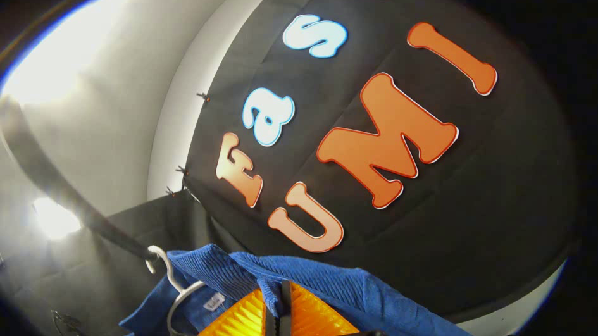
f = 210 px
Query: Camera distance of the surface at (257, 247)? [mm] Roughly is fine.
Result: roughly 933 mm
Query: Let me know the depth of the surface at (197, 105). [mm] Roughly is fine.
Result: roughly 1021 mm
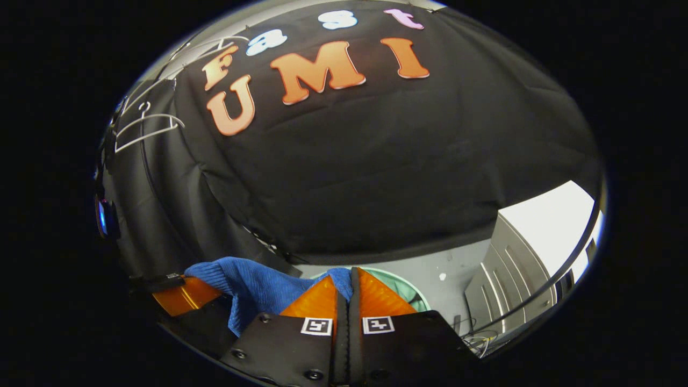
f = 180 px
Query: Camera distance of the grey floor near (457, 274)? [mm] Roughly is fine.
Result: roughly 848 mm
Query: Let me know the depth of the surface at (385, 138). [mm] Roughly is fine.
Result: roughly 724 mm
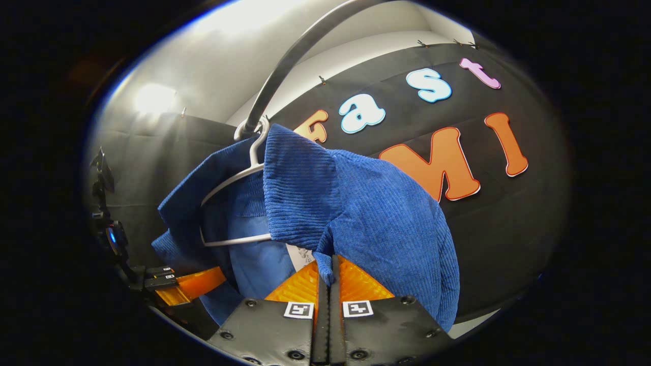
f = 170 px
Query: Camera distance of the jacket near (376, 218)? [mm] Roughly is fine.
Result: roughly 148 mm
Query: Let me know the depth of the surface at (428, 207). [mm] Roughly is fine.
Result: roughly 150 mm
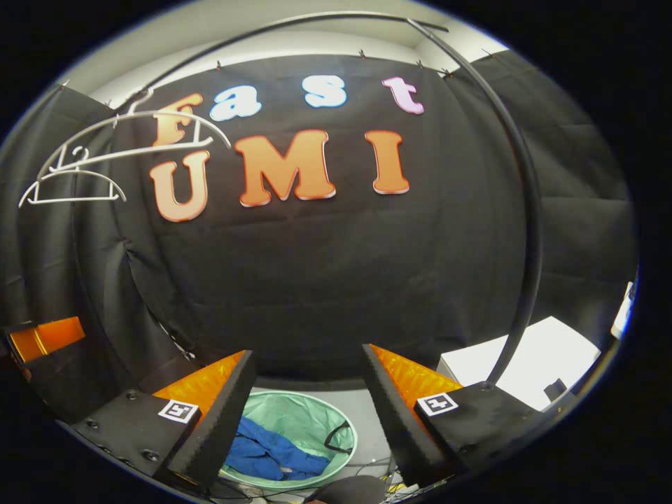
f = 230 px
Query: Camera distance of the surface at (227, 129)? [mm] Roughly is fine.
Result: roughly 728 mm
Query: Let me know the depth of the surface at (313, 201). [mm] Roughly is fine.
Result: roughly 859 mm
